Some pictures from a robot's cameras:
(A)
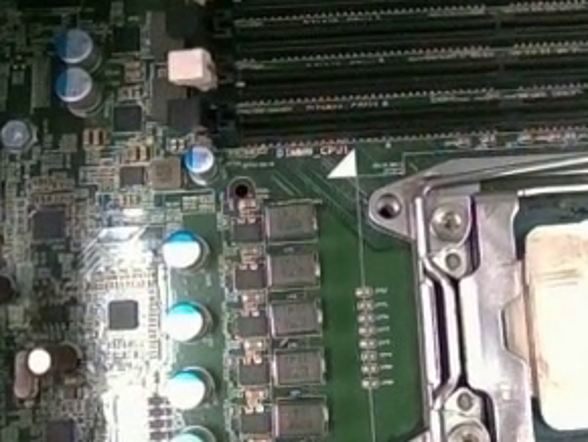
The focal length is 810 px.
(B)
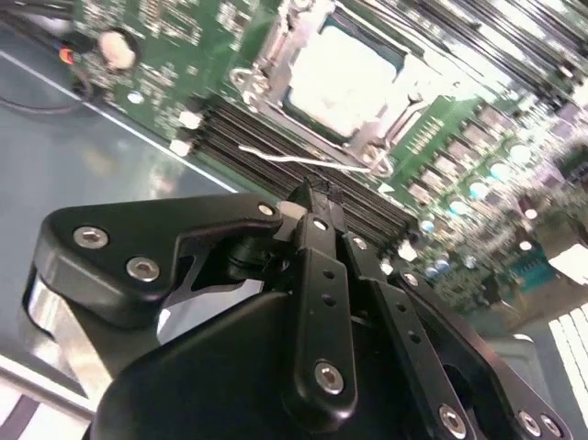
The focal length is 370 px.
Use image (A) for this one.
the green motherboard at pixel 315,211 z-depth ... 0.178 m.
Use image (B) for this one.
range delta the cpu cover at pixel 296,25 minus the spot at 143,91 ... -0.048 m.
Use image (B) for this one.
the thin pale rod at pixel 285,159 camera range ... 0.217 m.
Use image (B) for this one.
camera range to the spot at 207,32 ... 0.185 m.
